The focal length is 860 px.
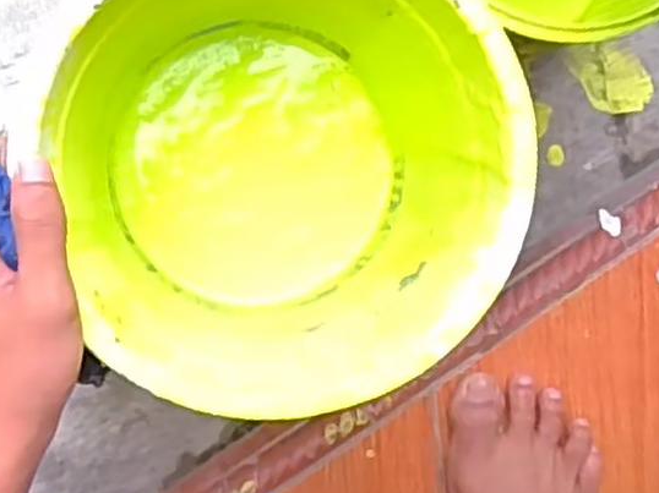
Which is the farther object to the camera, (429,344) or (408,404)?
(408,404)

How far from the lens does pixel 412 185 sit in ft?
1.745

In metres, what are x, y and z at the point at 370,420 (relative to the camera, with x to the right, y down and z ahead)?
(0.026, 0.109, 0.543)

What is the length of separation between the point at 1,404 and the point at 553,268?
35.2cm

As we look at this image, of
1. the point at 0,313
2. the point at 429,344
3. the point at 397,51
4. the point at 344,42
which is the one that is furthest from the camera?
the point at 344,42

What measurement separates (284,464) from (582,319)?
0.209 m

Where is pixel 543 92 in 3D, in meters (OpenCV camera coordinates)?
(0.146, -0.106, 0.595)

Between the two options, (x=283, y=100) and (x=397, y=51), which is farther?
(x=283, y=100)

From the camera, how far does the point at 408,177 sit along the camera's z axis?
0.535 meters

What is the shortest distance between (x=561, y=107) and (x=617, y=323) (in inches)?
6.00

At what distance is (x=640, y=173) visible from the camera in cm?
60.5

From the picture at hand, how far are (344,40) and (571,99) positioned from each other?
0.574 ft

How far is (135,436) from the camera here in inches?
22.71

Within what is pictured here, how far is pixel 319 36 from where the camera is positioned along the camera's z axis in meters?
0.533

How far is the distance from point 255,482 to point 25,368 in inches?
8.98

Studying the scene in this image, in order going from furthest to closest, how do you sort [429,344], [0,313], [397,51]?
[397,51]
[429,344]
[0,313]

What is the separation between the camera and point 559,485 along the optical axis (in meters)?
0.531

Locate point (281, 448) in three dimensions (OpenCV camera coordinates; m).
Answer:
(-0.031, 0.128, 0.549)

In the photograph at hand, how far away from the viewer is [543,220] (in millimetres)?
602

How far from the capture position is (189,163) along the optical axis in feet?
1.787

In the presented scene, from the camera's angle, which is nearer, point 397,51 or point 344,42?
point 397,51

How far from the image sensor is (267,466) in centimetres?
54.2

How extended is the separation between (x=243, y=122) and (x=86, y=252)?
0.171m
